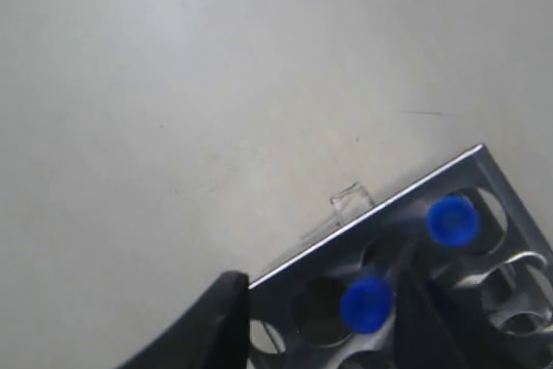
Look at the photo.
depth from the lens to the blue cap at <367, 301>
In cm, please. Approximately 12.2 centimetres.
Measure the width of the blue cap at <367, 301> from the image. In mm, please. I'd estimate 14 millimetres.
